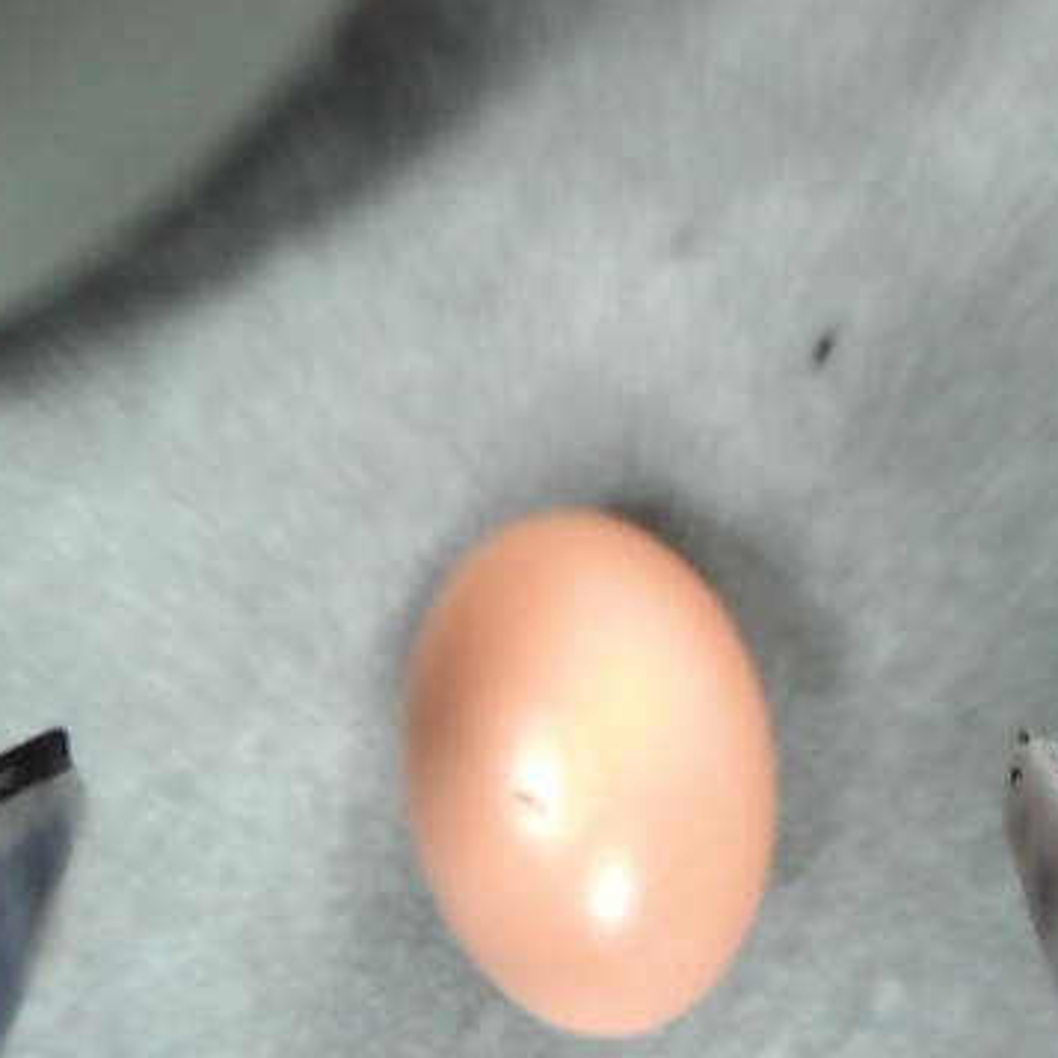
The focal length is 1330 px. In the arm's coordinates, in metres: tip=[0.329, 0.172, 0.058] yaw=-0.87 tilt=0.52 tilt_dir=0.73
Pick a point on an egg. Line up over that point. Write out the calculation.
Egg: pixel (591, 763)
Going straight down, the gripper lands at: (550, 759)
Error right in the image ≈ 0.005 m
Error up in the image ≈ 0.000 m
Image right, in the arm's axes = (cos(yaw), sin(yaw)) = (cos(-0.87), sin(-0.87)) = (0.645, -0.764)
Image up, in the arm's axes = (-sin(yaw), cos(yaw)) = (0.764, 0.645)
Move = error right × image right + error up × image up = 0.005 × (0.645, -0.764) + 0.000 × (0.764, 0.645) = (0.003, -0.004) m
Goal = tip + move = (0.329, 0.172) + (0.003, -0.004) = (0.332, 0.168) m
Length of the move = √(0.003² + (-0.004)²) = 0.005 m
Already lined up (within 0.02 m)? 0.005 < 0.02, so yes
